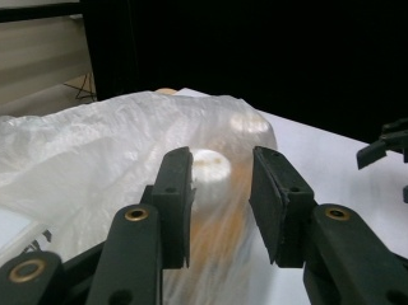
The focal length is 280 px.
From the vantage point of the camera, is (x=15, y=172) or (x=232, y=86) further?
(x=232, y=86)

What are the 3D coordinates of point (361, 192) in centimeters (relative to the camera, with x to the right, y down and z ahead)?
(22.5, 5.7, 40.1)

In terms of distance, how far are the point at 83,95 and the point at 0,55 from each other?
2.376 feet

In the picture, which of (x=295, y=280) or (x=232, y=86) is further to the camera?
(x=232, y=86)

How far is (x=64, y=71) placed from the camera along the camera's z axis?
159.7cm

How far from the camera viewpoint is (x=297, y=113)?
93.6cm

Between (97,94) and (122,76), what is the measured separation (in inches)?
5.38

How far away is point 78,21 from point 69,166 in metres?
1.67

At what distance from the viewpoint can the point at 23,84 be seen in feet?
4.65

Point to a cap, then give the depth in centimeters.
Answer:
[210, 166], 13.9 centimeters

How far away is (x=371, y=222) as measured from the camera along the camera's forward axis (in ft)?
1.17

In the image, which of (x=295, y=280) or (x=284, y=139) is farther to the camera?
(x=284, y=139)

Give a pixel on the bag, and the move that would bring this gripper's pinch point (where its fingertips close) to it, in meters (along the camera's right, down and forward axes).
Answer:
(84, 146), offset (-0.081, -0.011, 0.058)

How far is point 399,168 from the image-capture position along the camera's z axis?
459 millimetres

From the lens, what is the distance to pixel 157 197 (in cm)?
7.4

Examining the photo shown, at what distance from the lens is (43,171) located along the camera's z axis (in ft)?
0.56

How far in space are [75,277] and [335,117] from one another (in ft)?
3.06

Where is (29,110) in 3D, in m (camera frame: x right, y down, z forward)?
(-1.121, -0.267, 1.738)

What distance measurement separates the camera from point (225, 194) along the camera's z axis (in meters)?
0.14
